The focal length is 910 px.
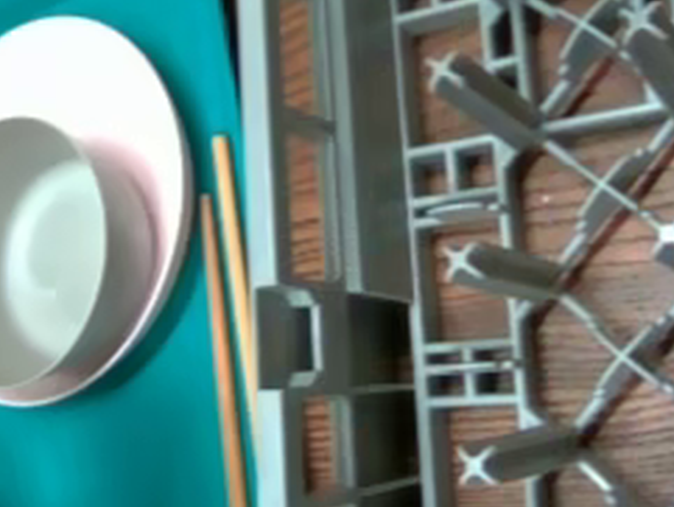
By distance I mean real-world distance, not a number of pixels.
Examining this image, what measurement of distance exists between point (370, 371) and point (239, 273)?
97 mm

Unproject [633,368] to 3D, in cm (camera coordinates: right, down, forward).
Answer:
(9.3, 3.6, 29.6)

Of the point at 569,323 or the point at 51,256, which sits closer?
the point at 569,323

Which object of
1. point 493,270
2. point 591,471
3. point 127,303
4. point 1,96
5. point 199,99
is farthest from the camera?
point 1,96

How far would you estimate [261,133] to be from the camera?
26.7 centimetres

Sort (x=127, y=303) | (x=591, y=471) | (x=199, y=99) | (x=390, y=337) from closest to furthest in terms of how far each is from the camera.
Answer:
(x=591, y=471) → (x=390, y=337) → (x=127, y=303) → (x=199, y=99)

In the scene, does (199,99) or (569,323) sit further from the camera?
(199,99)

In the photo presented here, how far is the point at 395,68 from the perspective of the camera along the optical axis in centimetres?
33.8

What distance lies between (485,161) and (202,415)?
0.161 meters

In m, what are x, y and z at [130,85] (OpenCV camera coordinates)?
(-0.094, -0.076, 0.405)

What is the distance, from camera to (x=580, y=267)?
312 mm

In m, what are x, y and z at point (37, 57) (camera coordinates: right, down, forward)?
(-0.147, -0.096, 0.434)

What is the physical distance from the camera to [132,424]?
1.331 feet

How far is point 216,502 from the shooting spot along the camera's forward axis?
37.9 centimetres

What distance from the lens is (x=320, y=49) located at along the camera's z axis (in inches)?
11.87

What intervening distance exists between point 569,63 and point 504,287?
8.8cm

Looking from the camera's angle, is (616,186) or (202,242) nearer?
(616,186)

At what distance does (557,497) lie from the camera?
30.7 cm

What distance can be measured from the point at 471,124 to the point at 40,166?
0.698 ft

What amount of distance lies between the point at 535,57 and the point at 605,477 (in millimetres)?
143

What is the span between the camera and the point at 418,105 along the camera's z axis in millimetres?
344

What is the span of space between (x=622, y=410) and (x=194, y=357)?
0.587 ft

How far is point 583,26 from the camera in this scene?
29.3 centimetres
